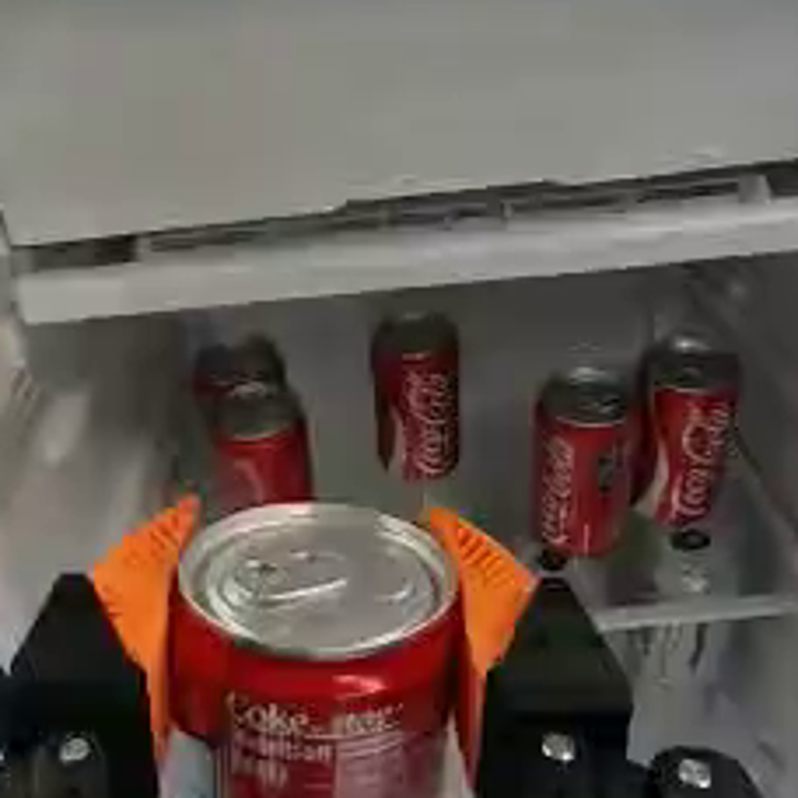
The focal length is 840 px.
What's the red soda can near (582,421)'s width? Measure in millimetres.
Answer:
53mm
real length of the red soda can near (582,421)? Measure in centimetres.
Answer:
11.5cm
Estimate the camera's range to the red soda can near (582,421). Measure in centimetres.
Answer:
47.3cm
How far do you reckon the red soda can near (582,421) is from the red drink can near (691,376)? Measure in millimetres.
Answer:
64mm
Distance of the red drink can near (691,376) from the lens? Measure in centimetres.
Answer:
46.5cm
